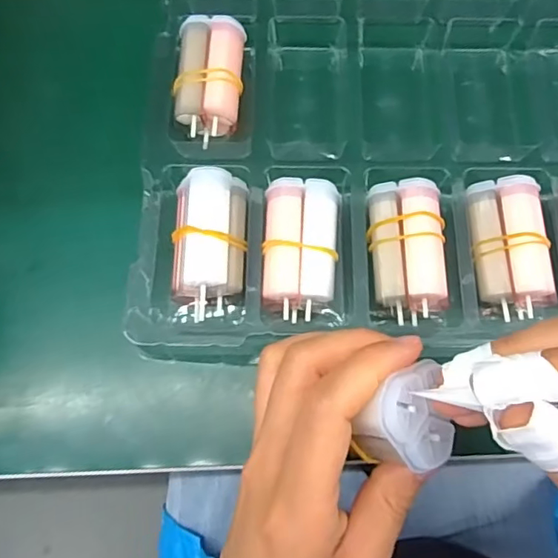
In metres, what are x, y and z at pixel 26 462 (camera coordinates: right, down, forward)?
(-0.118, 0.085, 0.264)

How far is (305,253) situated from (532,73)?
188 mm

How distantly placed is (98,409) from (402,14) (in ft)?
0.948

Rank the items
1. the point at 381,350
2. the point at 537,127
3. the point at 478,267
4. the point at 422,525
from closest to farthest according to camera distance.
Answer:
1. the point at 381,350
2. the point at 478,267
3. the point at 537,127
4. the point at 422,525

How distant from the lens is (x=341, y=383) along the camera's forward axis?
0.600ft

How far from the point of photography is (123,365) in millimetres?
279

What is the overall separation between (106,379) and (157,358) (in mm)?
27

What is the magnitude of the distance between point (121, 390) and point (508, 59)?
0.291 metres

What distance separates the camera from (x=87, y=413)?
26.9 cm

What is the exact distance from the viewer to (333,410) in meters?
0.180

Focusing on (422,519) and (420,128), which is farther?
(422,519)

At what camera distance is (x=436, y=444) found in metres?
0.190

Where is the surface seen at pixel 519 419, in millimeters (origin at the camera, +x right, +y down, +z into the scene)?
(68, 39, 150)

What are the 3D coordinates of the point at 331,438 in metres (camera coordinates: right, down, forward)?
(0.018, 0.052, 0.180)

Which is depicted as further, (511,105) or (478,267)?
(511,105)

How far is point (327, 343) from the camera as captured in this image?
0.207m

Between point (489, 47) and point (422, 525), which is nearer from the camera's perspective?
point (489, 47)

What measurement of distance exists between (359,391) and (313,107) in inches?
7.43

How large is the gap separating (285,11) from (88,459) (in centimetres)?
27.8

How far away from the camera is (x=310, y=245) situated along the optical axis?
0.256 metres

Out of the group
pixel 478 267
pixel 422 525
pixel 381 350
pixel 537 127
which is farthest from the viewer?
pixel 422 525

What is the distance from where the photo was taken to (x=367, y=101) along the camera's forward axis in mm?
308

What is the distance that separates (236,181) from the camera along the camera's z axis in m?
0.275
